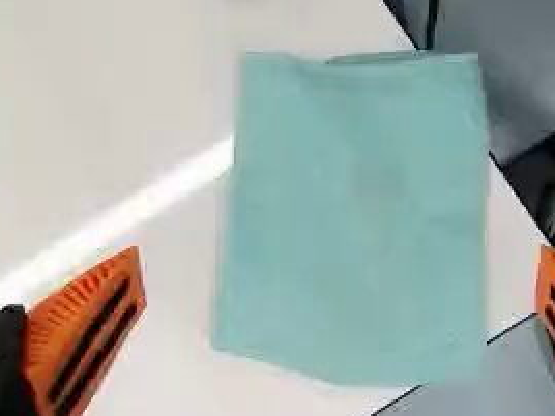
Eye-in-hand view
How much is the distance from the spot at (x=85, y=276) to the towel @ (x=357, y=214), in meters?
0.233 meters.

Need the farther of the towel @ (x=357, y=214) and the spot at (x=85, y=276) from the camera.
The towel @ (x=357, y=214).

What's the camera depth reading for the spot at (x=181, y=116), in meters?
0.403 meters.

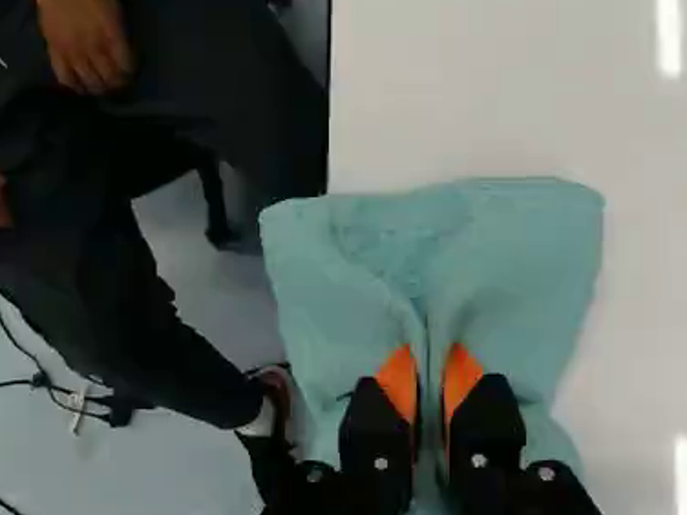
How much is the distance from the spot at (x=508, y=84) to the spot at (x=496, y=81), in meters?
0.007 meters.

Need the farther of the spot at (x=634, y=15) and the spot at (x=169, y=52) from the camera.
The spot at (x=169, y=52).

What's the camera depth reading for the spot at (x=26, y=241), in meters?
0.539 meters.

